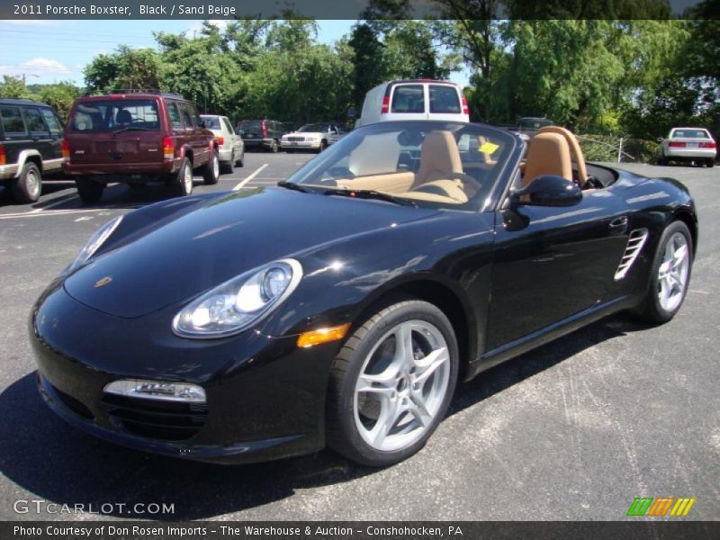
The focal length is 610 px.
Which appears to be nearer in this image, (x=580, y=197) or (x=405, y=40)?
(x=580, y=197)

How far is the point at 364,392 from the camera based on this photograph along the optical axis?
2.45 metres

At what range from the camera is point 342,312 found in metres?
2.23

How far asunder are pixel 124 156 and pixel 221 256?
8178 millimetres

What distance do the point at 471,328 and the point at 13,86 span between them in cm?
3326

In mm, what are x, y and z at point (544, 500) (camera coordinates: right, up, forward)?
(696, -873, 2312)

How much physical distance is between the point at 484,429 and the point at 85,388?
1.72 m

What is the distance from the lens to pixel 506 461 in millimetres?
2578

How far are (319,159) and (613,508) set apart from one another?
2513mm

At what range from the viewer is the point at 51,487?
229 centimetres

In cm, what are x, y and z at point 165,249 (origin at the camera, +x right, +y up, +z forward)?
(-86, 9, 271)

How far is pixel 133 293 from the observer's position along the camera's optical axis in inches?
94.0

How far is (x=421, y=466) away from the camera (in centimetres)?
254

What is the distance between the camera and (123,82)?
34281 mm

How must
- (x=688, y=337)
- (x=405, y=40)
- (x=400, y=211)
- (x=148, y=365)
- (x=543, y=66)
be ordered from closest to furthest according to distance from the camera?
(x=148, y=365) < (x=400, y=211) < (x=688, y=337) < (x=543, y=66) < (x=405, y=40)

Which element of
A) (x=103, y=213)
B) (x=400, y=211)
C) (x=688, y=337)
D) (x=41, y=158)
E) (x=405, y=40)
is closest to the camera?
(x=400, y=211)

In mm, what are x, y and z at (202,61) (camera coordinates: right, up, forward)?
(-9377, 12369, 36312)

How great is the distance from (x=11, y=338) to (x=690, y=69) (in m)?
39.1

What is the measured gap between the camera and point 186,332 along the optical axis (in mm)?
2141

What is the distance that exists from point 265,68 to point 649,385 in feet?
129

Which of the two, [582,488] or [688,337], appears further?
[688,337]

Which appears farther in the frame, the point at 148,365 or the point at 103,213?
the point at 103,213

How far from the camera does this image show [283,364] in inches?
83.2
